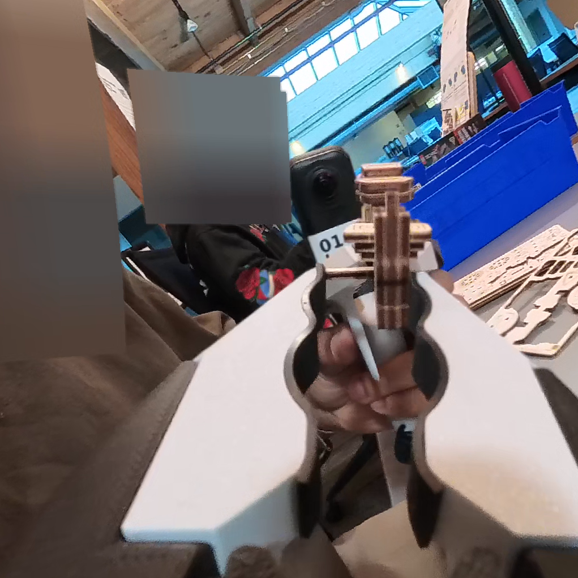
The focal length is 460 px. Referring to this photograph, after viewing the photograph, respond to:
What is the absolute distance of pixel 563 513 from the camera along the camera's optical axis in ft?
0.190

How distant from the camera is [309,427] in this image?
78 mm

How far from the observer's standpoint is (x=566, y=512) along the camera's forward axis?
58 millimetres

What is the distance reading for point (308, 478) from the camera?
0.070 meters

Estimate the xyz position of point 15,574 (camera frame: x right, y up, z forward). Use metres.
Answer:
(-0.035, -0.038, 0.067)

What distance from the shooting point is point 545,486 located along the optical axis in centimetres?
6.2

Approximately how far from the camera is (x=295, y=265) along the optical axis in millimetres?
1075

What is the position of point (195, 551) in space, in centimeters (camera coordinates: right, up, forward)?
(-1.2, -3.5, 6.3)

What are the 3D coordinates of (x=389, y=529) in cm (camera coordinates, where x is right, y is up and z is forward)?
(6.1, -14.1, 25.4)

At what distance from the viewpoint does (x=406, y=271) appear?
13.3cm

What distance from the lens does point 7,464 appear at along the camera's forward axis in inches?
9.21

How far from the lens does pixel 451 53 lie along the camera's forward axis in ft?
4.473
